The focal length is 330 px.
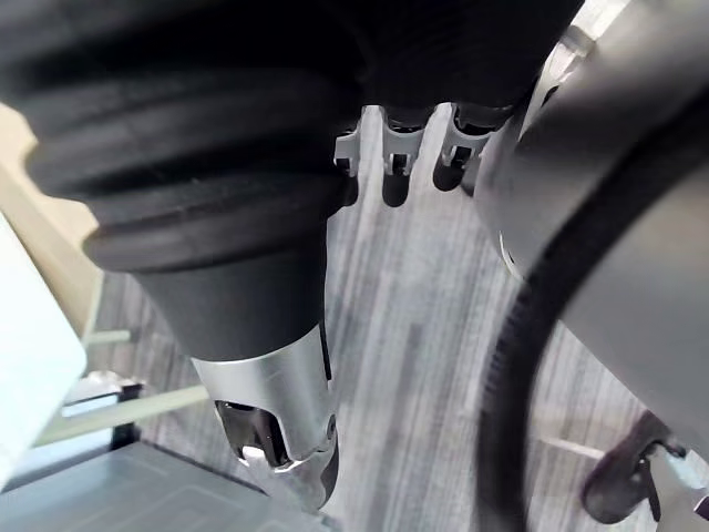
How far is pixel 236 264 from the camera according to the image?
2.42 inches

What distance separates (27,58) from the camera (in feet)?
0.143

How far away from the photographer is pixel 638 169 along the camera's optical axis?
7.7cm

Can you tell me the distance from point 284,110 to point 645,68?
0.270 ft

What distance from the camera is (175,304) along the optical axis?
0.221 ft

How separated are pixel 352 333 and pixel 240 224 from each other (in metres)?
0.582

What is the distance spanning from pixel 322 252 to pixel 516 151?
0.077 metres

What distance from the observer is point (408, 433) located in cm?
58.9

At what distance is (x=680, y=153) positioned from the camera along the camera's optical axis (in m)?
0.070

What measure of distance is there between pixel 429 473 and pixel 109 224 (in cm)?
64.6

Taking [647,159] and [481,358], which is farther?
[481,358]

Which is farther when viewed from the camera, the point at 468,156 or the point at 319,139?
the point at 468,156

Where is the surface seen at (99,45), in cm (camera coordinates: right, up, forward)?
(-3.1, 3.0, 4.3)

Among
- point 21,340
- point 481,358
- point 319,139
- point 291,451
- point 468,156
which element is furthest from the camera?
point 481,358

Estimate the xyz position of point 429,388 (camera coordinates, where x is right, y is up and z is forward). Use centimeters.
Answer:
(14.6, -18.9, 57.8)

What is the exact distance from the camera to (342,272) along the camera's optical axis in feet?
2.093

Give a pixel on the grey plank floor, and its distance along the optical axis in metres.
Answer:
(409, 366), 0.591 metres

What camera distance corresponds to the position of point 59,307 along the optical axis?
27.4cm
